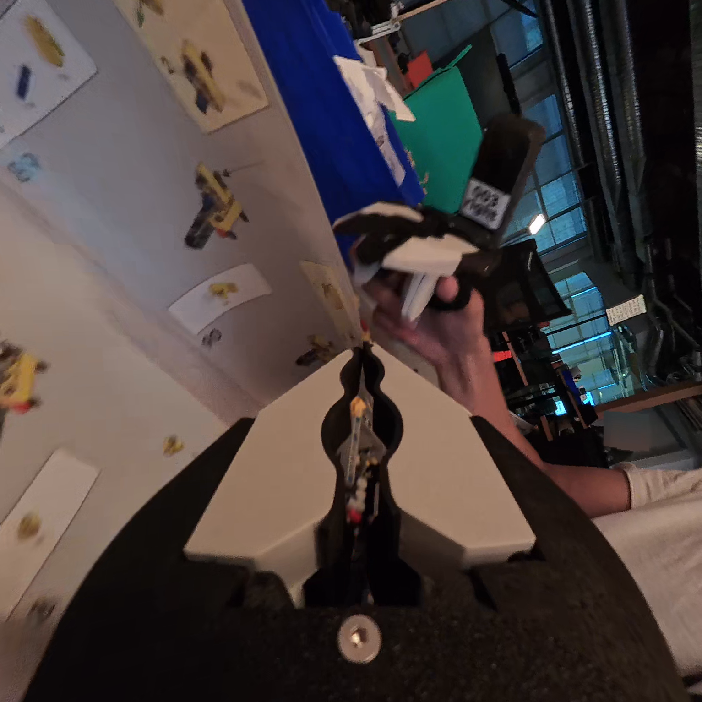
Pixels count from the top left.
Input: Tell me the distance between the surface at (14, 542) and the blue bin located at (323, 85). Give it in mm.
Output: 402 millimeters.
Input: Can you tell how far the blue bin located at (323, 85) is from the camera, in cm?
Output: 36.7 centimeters.
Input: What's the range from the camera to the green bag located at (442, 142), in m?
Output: 1.256 meters.
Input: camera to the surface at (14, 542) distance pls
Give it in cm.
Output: 11.6 centimeters.
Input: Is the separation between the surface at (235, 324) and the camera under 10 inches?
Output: Yes.
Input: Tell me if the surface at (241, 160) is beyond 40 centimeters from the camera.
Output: No.
